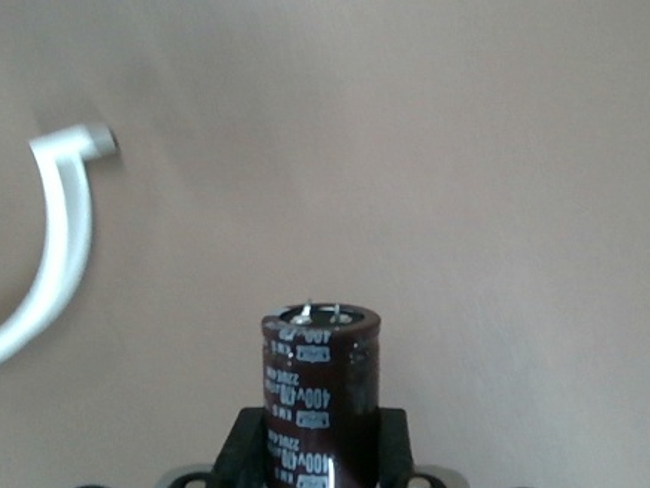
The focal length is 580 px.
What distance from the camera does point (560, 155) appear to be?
269mm

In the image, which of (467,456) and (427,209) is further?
(467,456)

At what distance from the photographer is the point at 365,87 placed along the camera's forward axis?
26.5cm

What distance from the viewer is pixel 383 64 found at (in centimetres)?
26.3

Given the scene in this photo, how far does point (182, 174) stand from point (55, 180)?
54mm

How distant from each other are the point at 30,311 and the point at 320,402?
7.47 inches

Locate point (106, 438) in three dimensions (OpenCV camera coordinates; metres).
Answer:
(-0.116, 0.103, 0.311)

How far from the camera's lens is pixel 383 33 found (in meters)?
0.260

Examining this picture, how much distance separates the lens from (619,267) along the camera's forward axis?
0.281m

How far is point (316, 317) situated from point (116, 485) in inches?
9.18

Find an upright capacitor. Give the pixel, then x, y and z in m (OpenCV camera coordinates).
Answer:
(319,396), at (-0.001, 0.036, 0.135)

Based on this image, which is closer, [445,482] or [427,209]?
[445,482]

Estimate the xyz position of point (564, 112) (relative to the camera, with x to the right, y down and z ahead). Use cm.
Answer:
(11.3, -6.2, 26.5)

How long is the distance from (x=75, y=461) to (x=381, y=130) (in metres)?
0.238

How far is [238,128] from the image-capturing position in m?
0.272

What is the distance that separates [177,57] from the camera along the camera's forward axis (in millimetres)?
265

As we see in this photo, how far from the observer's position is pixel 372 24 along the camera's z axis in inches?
10.19

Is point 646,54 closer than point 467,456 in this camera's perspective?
Yes
